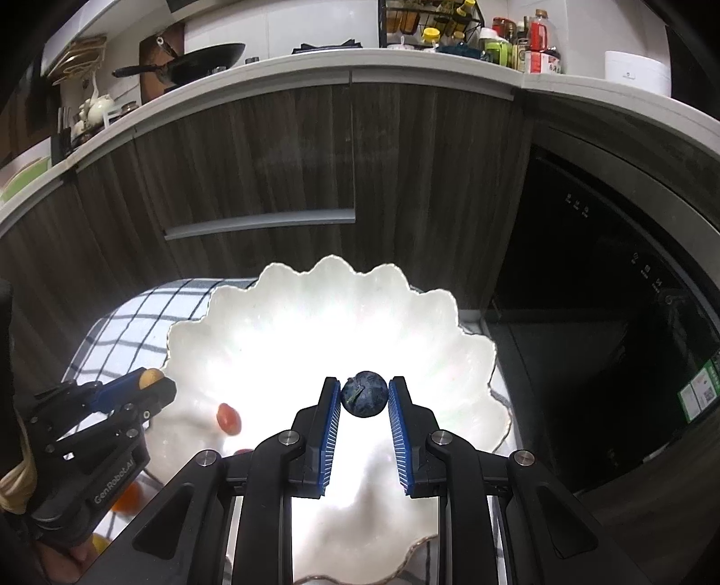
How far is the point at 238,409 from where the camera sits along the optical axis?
0.23 metres

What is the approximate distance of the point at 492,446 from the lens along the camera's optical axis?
0.14 metres

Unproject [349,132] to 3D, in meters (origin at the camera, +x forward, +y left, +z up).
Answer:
(0.507, 0.030, 0.382)

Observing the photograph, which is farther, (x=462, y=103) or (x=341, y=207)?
(x=341, y=207)

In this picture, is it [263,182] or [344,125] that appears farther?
[263,182]

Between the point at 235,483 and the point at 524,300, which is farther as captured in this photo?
the point at 524,300

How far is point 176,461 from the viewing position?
0.15 m

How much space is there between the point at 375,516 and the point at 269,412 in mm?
130

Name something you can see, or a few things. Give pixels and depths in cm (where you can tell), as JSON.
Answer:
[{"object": "orange fruit", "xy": [128, 497]}, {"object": "dark blue round fruit", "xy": [363, 394], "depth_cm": 11.4}, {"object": "small red fruit", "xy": [227, 419], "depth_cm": 20.6}]

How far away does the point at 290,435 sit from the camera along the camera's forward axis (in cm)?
7.8

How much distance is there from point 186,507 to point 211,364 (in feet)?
0.71

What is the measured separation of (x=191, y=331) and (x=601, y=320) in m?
0.55

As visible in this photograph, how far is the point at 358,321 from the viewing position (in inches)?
11.02

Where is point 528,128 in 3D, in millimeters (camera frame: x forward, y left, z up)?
(442, -372, 410)

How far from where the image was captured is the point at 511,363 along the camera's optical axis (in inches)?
25.73

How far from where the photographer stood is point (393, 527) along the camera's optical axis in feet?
0.45

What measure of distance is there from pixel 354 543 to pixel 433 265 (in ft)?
2.34

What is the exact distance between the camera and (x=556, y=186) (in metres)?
0.40
